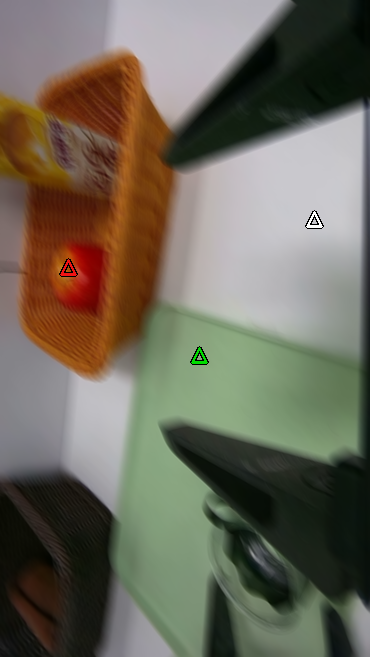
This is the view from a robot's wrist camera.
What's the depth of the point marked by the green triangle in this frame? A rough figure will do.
14 inches
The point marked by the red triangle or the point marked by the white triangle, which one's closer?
The point marked by the white triangle
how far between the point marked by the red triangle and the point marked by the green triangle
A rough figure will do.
7 inches
